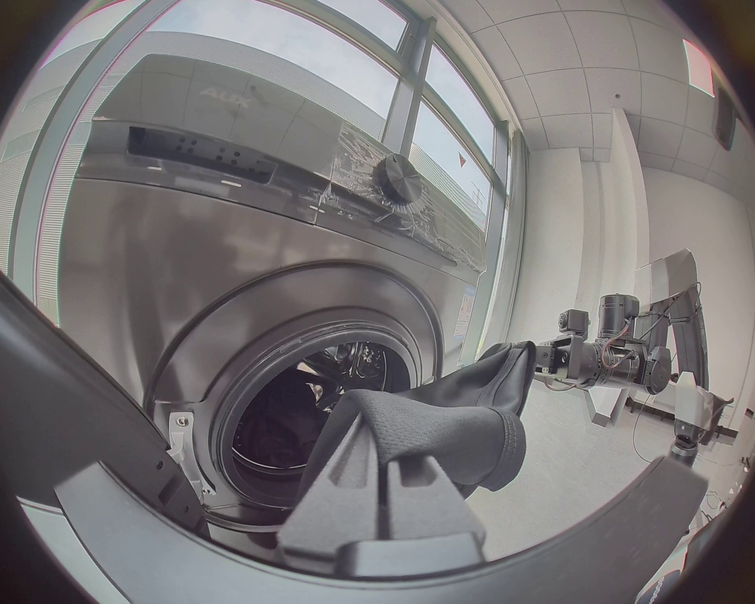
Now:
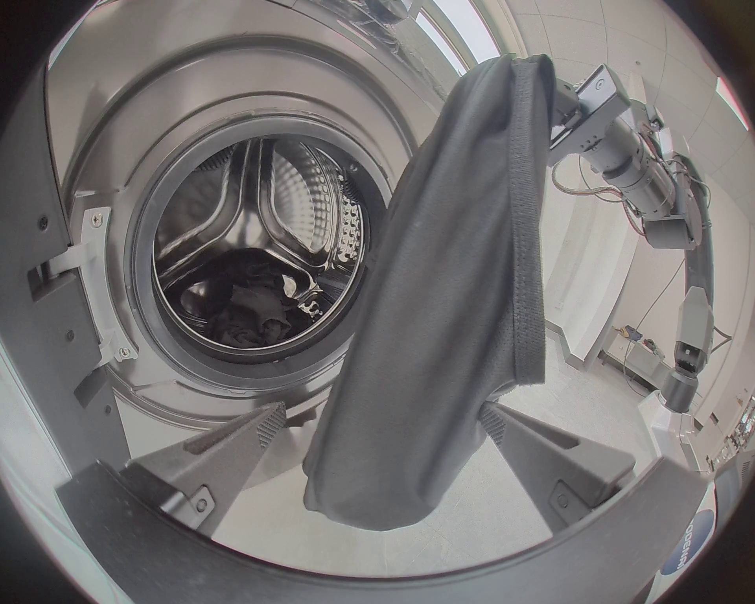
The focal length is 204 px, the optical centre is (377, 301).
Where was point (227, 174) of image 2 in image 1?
hidden
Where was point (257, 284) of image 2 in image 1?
[293, 402]
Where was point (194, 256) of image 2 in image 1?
hidden
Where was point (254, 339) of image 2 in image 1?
[294, 457]
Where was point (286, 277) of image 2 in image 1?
[315, 386]
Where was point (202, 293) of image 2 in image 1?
hidden
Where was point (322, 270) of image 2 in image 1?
[347, 376]
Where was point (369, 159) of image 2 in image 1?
[393, 339]
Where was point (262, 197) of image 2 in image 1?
hidden
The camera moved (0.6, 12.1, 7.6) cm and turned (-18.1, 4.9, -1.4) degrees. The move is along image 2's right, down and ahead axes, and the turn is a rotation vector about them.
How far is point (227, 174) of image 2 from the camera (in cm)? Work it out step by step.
In image 1: hidden, so can't triangulate
Estimated depth: about 29.7 cm
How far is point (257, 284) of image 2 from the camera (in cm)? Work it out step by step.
In image 1: (293, 402)
Lens distortion: too large to triangulate
Estimated depth: about 36.5 cm
